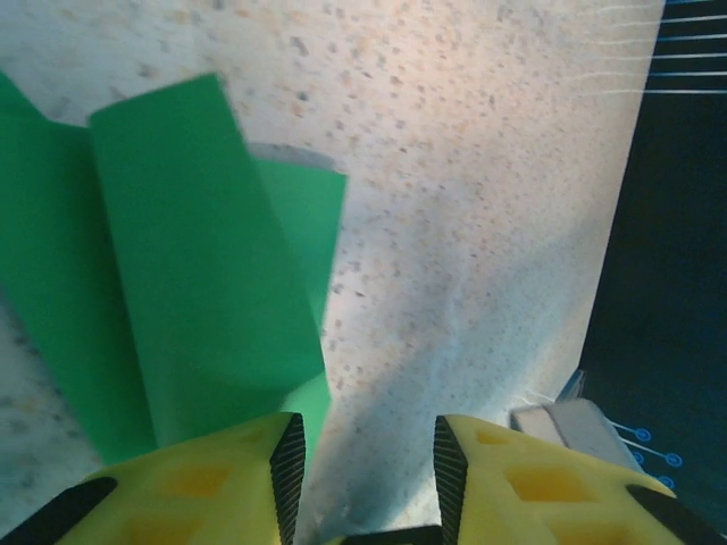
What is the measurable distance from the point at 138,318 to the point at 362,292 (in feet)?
0.249

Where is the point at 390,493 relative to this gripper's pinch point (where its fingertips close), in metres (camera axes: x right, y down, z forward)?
(0.011, 0.066, 0.106)

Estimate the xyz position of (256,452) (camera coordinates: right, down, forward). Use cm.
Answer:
(-1.7, 2.9, 7.2)

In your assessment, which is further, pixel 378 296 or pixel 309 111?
pixel 378 296

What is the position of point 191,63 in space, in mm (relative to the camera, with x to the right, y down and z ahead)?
(-32, -39, 81)

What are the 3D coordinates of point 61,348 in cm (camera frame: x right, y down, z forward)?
(-5.1, 1.3, 7.4)

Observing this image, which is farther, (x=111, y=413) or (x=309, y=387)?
(x=309, y=387)

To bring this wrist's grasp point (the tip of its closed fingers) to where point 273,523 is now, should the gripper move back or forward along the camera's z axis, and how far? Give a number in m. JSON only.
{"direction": "back", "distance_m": 0.019}

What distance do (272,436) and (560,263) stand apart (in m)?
0.329

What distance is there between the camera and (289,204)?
0.107 metres

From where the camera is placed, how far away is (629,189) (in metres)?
0.539

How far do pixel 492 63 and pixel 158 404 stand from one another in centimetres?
17.0

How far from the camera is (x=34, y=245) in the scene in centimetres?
6.7

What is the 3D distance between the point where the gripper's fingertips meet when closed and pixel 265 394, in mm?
24

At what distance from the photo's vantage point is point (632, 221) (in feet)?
1.786

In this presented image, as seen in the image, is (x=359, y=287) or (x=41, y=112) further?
(x=359, y=287)

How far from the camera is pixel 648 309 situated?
0.553 metres

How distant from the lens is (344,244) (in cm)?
13.0

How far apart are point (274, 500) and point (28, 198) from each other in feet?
0.201

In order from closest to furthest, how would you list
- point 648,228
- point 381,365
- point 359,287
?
point 359,287, point 381,365, point 648,228

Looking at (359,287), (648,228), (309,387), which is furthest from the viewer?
(648,228)

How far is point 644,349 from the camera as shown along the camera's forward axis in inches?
22.23

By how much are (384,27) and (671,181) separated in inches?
20.90

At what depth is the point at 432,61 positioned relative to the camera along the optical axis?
0.470 ft

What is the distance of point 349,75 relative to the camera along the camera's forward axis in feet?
0.377

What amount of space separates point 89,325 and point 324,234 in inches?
2.36

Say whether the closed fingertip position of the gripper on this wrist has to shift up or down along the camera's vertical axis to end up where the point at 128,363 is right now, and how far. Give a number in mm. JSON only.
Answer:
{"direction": "up", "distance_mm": 17}
